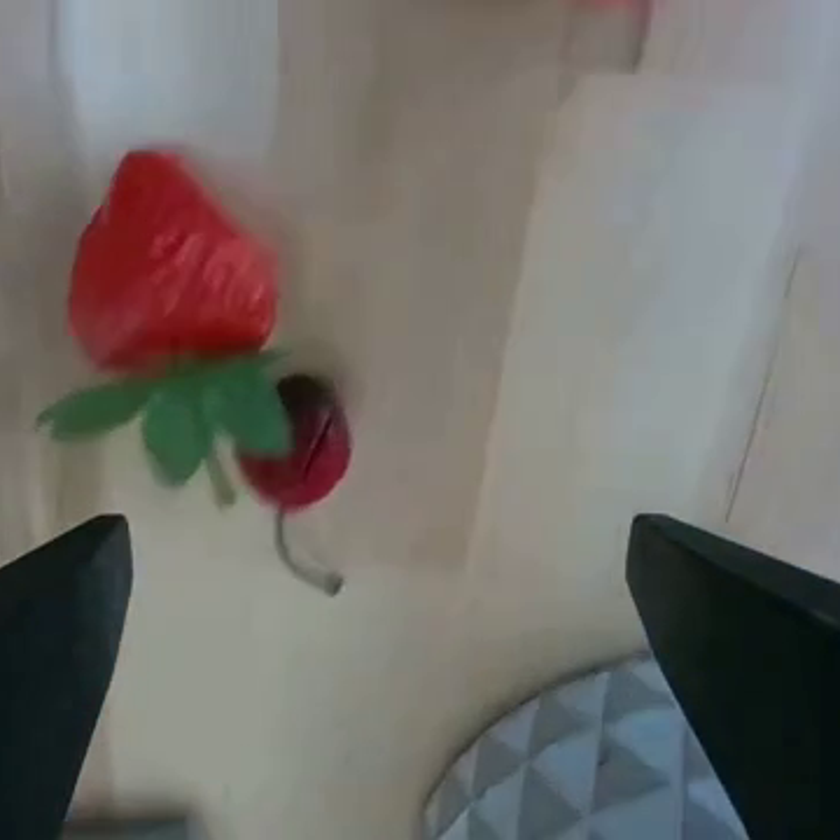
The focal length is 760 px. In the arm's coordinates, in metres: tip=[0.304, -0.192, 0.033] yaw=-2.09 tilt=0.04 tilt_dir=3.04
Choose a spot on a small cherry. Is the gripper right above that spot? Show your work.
Small cherry: at (295, 453)
Spot straight below the gripper: (381, 431)
Gap right in the image ≈ -0.016 m
Gap up in the image ≈ 0.000 m
Image right, in the arm's axes = (cos(yaw), sin(yaw)) = (cos(-2.09), sin(-2.09)) = (-0.496, -0.868)
Image up, in the arm's axes = (-sin(yaw), cos(yaw)) = (0.868, -0.496)
Move = gap right × image right + gap up × image up = -0.016 × (-0.496, -0.868) + 0.000 × (0.868, -0.496) = (0.008, 0.014) m
New position = tip + move = (0.304, -0.192) + (0.008, 0.014) = (0.312, -0.178) m
Length of the move = √(0.008² + 0.014²) = 0.016 m
Lined up (within 0.02 m)? 0.016 < 0.02, so yes
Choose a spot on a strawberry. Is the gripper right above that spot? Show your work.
Strawberry: at (173, 276)
Spot straight below the gripper: (381, 431)
Gap right in the image ≈ -0.033 m
Gap up in the image ≈ 0.035 m
Image right, in the arm's axes = (cos(yaw), sin(yaw)) = (cos(-2.09), sin(-2.09)) = (-0.496, -0.868)
Image up, in the arm's axes = (-sin(yaw), cos(yaw)) = (0.868, -0.496)
Move = gap right × image right + gap up × image up = -0.033 × (-0.496, -0.868) + 0.035 × (0.868, -0.496) = (0.047, 0.011) m
New position = tip + move = (0.304, -0.192) + (0.047, 0.011) = (0.351, -0.181) m
Length of the move = √(0.047² + 0.011²) = 0.048 m
Lined up (within 0.02 m)? 0.048 ≥ 0.02, so no
